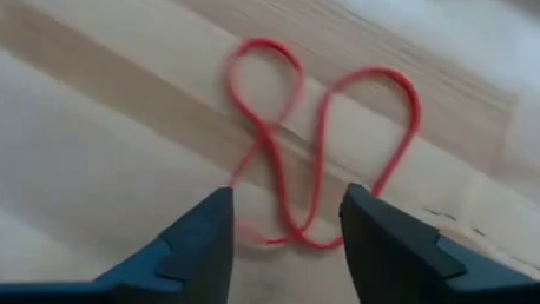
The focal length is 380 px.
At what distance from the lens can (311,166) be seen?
136 mm

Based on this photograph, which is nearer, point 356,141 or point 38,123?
point 38,123

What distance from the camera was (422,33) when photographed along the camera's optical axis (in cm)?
15.3

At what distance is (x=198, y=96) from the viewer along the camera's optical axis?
132mm

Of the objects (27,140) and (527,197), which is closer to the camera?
(27,140)

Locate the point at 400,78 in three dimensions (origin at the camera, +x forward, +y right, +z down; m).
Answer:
(0.147, 0.050, -0.028)

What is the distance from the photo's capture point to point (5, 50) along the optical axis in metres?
0.122

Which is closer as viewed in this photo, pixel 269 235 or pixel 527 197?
pixel 269 235

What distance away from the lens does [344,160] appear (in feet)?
0.456

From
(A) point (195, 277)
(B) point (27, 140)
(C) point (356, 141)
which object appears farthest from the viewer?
(C) point (356, 141)

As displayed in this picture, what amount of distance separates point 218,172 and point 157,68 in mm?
42

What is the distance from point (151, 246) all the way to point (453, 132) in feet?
0.409

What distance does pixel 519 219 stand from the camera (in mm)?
149

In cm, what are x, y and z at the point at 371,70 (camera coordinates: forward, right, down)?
(14.6, 3.9, -3.1)

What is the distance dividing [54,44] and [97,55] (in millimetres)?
14

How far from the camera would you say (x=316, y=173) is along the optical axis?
0.136 meters

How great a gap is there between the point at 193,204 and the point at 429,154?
0.291ft

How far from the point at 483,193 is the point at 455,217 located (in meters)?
0.015

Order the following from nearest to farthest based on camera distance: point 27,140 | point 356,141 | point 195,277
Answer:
point 195,277, point 27,140, point 356,141

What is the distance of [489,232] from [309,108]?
8.2 cm

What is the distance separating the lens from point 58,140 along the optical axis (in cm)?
12.1

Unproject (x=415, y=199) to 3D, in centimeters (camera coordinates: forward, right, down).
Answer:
(14.2, 5.3, 1.7)

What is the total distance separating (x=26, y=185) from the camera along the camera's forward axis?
0.118 meters
